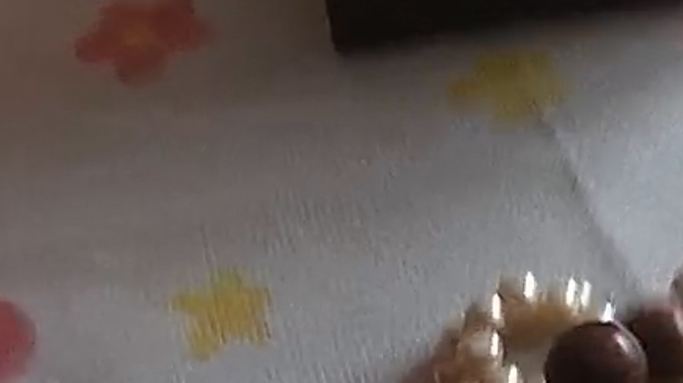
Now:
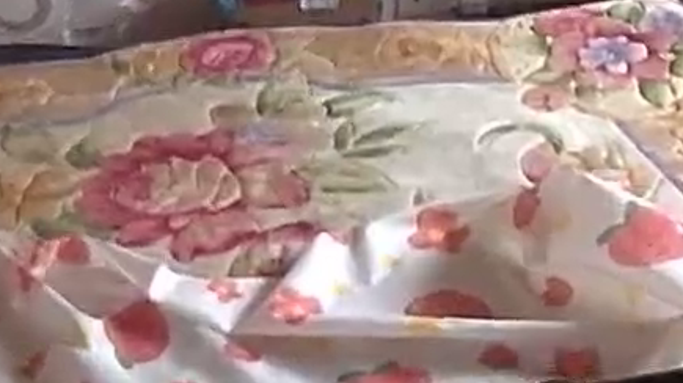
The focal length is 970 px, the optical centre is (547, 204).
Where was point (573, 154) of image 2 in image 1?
out of view
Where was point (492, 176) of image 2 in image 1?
out of view
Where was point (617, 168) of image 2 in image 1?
out of view
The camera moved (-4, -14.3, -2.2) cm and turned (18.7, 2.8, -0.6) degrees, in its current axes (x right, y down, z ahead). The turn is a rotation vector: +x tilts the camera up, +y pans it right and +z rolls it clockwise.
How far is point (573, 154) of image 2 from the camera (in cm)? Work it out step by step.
In image 1: out of view, so can't triangulate
Depth ≈ 119.8 cm
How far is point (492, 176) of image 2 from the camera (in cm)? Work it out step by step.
In image 1: out of view, so can't triangulate
Depth ≈ 111.8 cm
